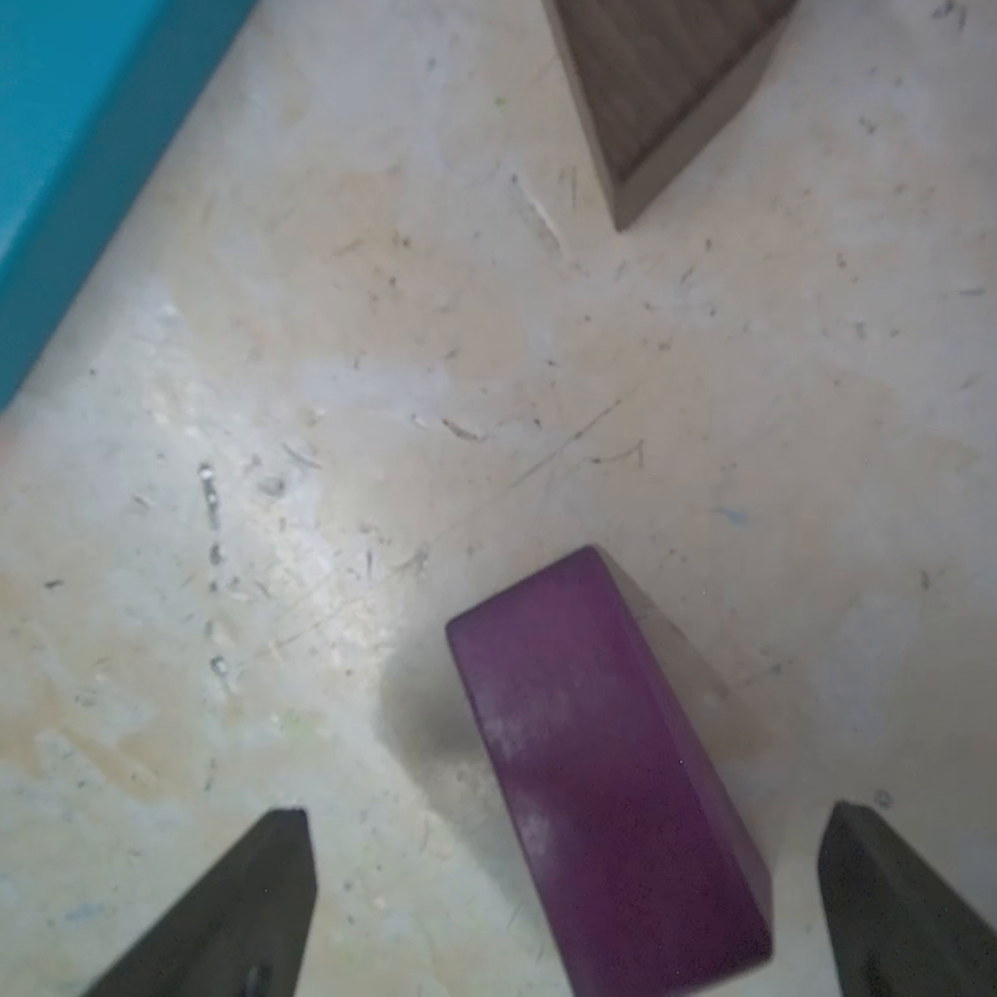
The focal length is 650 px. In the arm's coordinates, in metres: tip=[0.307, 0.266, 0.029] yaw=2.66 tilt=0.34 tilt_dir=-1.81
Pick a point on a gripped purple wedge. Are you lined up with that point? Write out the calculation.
Gripped purple wedge: pixel (653, 882)
Going straight down, the gripper lands at: (576, 824)
Gap right in the image ≈ 0.011 m
Gap up in the image ≈ -0.004 m
Image right, in the arm's axes = (cos(yaw), sin(yaw)) = (cos(2.66), sin(2.66)) = (-0.886, 0.463)
Image up, in the arm's axes = (-sin(yaw), cos(yaw)) = (-0.463, -0.886)
Move = gap right · image right + gap up · image up = 0.011 · (-0.886, 0.463) + (-0.004) · (-0.463, -0.886) = (-0.008, 0.009) m
Target = tip + move = (0.307, 0.266) + (-0.008, 0.009) = (0.299, 0.275) m
Distance to move = √((-0.008)² + 0.009²) = 0.012 m
Lined up (within 0.02 m)? 0.012 < 0.02, so yes
